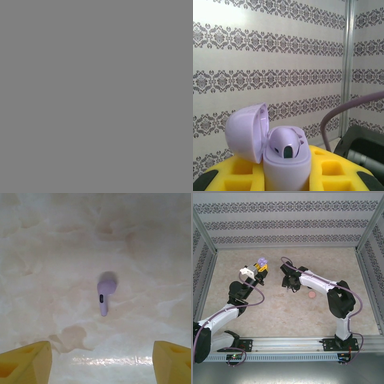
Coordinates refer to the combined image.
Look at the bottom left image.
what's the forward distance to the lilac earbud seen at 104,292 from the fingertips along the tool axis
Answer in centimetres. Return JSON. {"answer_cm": 6.6}
